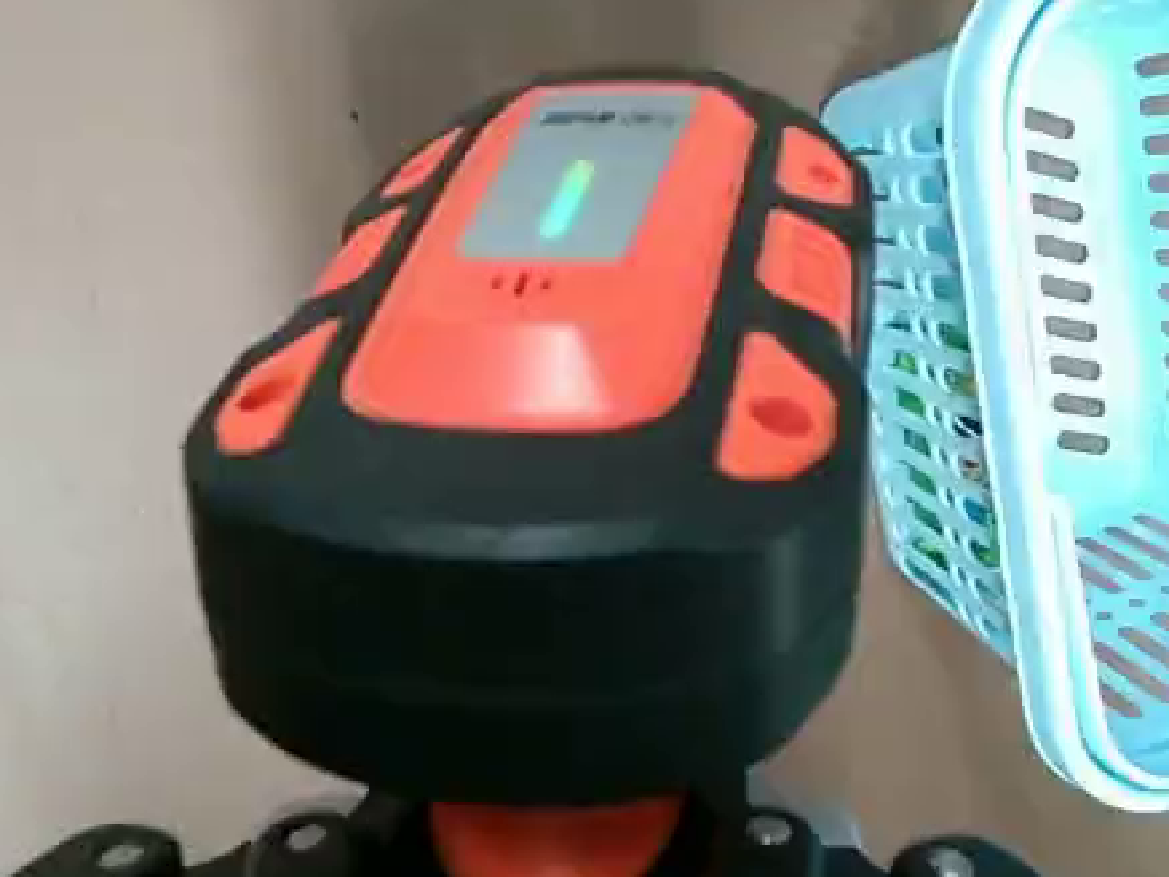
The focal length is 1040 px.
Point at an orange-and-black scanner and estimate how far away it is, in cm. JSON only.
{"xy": [525, 495], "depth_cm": 7.9}
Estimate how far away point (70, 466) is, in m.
0.418
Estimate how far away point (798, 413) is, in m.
0.090
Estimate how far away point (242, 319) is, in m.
0.428
